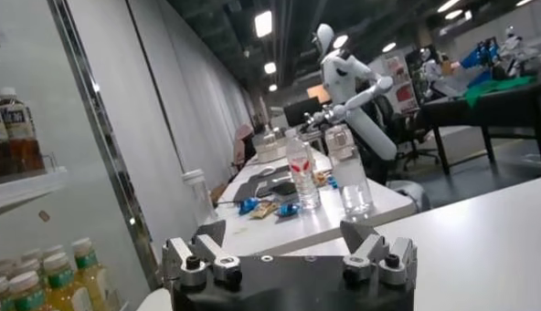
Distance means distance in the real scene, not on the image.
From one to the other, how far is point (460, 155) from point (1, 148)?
12.828ft

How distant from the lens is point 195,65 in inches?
192.95

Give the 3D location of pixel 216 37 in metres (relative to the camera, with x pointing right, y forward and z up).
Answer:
(-1.130, 6.208, 2.438)

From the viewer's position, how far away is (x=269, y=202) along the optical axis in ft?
3.10

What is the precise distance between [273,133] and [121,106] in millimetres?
1149

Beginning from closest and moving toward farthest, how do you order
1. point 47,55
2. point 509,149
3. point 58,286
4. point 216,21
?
point 58,286
point 47,55
point 509,149
point 216,21

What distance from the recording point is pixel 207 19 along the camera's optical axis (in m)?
5.39

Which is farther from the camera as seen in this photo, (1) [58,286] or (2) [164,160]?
(2) [164,160]

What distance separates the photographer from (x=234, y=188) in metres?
1.58

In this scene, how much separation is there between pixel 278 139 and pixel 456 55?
7.47 meters

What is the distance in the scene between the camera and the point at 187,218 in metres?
2.81

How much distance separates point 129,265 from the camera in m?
0.78

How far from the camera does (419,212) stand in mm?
2131

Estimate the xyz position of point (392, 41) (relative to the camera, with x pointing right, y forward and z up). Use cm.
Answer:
(306.6, 760.8, 287.0)

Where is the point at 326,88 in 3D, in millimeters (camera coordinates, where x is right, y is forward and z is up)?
(415, 2243, 494)

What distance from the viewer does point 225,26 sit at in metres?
5.86

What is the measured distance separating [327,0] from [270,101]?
2.51 meters

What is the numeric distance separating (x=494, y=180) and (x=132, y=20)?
143.54 inches

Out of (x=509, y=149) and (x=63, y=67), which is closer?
(x=63, y=67)

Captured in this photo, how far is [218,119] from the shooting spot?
548.1 cm

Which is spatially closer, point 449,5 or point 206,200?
point 206,200

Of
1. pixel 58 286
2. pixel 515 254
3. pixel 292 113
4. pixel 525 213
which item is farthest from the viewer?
pixel 292 113

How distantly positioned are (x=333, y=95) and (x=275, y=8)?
13.931ft
